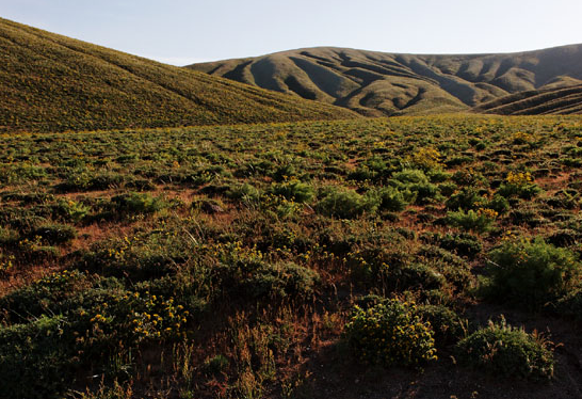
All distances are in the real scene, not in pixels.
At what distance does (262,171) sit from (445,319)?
10039 mm

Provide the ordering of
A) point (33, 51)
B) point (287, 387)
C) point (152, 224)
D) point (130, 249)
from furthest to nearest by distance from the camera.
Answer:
1. point (33, 51)
2. point (152, 224)
3. point (130, 249)
4. point (287, 387)

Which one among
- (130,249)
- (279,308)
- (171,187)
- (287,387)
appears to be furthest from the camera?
(171,187)

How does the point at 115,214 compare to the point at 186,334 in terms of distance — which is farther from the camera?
the point at 115,214

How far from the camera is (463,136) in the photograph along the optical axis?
23619 millimetres

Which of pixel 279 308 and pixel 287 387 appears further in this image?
pixel 279 308

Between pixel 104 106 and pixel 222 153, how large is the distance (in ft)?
125

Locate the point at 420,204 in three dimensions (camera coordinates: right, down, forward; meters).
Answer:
(3.64, 0.13, 9.85)

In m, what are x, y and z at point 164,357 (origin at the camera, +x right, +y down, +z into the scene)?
(-1.49, 1.87, 4.03)

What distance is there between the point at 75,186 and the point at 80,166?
356 cm

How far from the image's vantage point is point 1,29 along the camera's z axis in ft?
193

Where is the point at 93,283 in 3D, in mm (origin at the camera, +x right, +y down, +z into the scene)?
(-2977, 1257, 5074)

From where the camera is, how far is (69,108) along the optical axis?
4393 cm

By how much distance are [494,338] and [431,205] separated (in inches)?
242

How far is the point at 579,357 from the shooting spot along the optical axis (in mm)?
3931

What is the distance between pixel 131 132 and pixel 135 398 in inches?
1261

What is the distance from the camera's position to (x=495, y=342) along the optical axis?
3816 mm

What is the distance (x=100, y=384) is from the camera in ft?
11.7

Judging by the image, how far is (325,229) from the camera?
7104mm

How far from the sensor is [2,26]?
6163cm

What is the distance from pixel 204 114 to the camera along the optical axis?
173 ft

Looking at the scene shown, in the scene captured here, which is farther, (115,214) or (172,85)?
(172,85)

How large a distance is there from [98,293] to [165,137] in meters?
24.2
